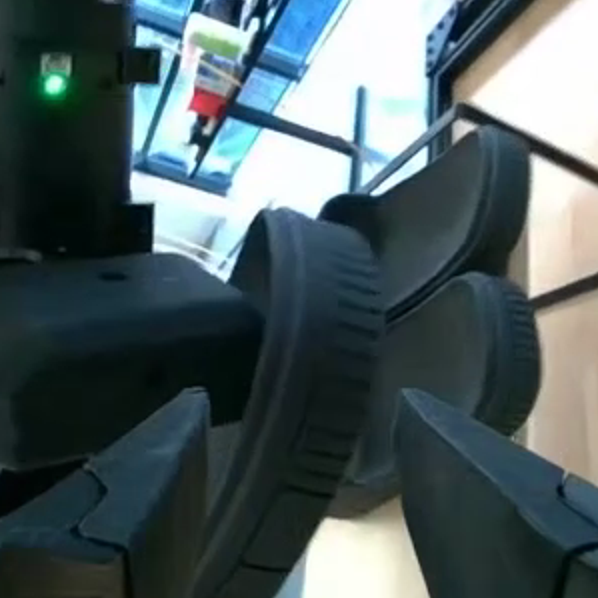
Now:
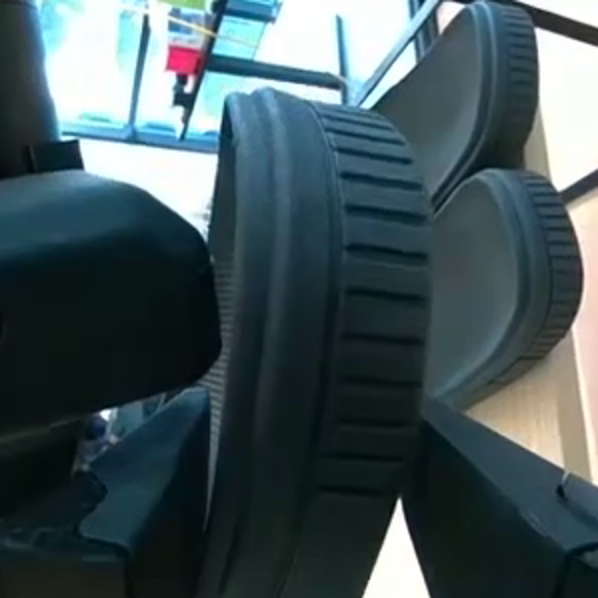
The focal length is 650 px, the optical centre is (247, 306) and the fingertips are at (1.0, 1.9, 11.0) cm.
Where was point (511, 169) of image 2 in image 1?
[493, 275]
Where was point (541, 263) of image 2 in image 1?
[507, 360]
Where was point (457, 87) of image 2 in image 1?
[458, 197]
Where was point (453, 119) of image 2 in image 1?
[450, 223]
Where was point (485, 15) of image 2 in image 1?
[491, 143]
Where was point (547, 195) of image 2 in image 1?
[520, 303]
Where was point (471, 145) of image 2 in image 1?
[462, 248]
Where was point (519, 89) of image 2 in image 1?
[510, 209]
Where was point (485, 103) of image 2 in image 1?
[479, 216]
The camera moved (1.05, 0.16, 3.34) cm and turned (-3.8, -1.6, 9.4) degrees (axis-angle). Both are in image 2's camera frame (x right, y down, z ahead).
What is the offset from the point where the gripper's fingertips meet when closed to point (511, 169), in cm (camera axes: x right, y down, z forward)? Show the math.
In image 1: (493, 275)
Lens distortion: small
Corrected for the turn = (493, 275) rotated by (3.8, 1.6, -9.4) degrees = (504, 189)
Shift in y = 189 - 169 = 20 px
Pixels from centre = 189 - 306 = -117 px
Depth = (focal length × move down - pixels from centre × move ahead) / shift = (650 × 0.16 - (-117) × 3.34) / 20 = (104 - (-390.78)) / 20 = 494.78 / 20 = 24.7 cm
Right of the camera = (x - centre x) × depth / focal length = (511 - 247) × 24.7 / 650 = 10.0 cm
Down from the camera = (y - centre y) × depth / focal length = (169 - 306) × 24.7 / 650 = -5.2 cm
From the fingertips = (right, down, depth) - fingertips = (10.0, -5.2, 24.7) - (1.0, 1.9, 11.0) = (9.0, -7.1, 13.7) cm
Between the fingers? no
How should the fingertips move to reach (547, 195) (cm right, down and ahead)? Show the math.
In image 1: (520, 303)
Lens distortion: small
Corrected for the turn = (520, 303) rotated by (3.8, 1.6, -9.4) degrees = (535, 213)
Shift in y = 213 - 195 = 18 px
Pixels from centre = 213 - 306 = -93 px
Depth = (focal length × move down - pixels from centre × move ahead) / shift = (650 × 0.16 - (-93) × 3.34) / 18 = (104 - (-310.62)) / 18 = 414.62 / 18 = 23.0 cm
Right of the camera = (x - centre x) × depth / focal length = (547 - 247) × 23.0 / 650 = 10.6 cm
Down from the camera = (y - centre y) × depth / focal length = (195 - 306) × 23.0 / 650 = -3.9 cm
From the fingertips = (right, down, depth) - fingertips = (10.6, -3.9, 23.0) - (1.0, 1.9, 11.0) = (9.6, -5.8, 12.0) cm
Between the fingers? no
